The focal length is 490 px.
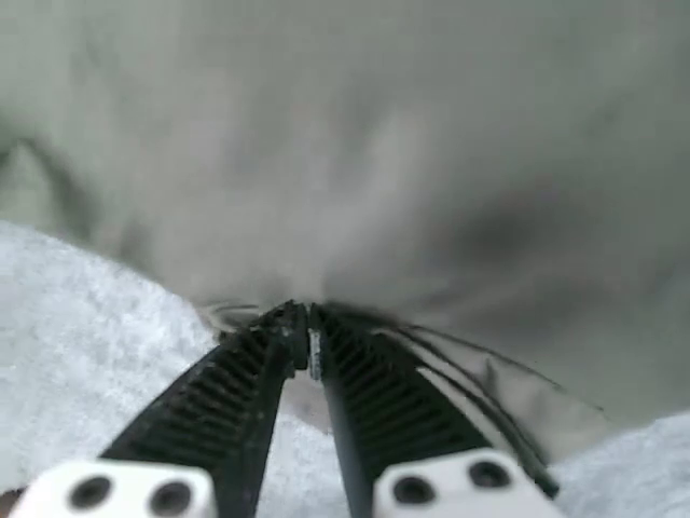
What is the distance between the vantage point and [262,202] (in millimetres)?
128

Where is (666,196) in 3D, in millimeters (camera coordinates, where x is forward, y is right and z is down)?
(110, 73, -12)

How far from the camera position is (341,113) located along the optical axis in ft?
0.375

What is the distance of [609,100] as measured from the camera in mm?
103

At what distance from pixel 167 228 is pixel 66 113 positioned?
0.037 m

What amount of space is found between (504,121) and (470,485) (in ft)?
0.243

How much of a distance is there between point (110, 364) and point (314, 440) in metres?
0.082

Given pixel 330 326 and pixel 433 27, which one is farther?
pixel 330 326

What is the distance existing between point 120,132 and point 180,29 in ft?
0.099

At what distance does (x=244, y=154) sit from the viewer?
0.122 m

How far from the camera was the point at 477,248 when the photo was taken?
0.410 feet

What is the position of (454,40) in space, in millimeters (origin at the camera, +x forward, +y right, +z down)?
(105, 25, -45)

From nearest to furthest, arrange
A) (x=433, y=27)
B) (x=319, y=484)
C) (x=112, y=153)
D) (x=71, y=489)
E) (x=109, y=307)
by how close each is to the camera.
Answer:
(x=71, y=489), (x=433, y=27), (x=112, y=153), (x=109, y=307), (x=319, y=484)

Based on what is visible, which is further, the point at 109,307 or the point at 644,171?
the point at 109,307

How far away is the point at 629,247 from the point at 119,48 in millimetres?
128

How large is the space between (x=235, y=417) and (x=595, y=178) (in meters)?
0.093

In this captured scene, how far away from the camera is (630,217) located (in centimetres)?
11.4

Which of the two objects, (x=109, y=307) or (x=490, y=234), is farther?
(x=109, y=307)

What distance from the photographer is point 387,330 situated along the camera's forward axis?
14.1 cm

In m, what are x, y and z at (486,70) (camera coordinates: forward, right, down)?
(0.106, 0.032, -0.039)

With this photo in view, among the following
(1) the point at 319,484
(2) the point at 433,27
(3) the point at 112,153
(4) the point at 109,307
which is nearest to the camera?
(2) the point at 433,27

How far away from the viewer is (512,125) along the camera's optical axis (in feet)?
0.356

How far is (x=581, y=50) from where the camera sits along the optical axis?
0.101 meters
